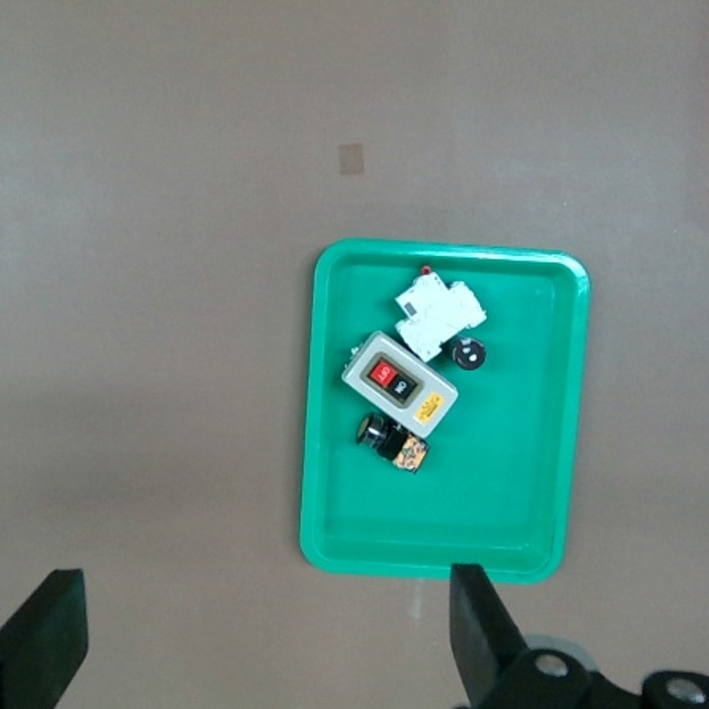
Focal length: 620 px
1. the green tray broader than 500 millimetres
No
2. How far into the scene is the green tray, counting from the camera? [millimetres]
633
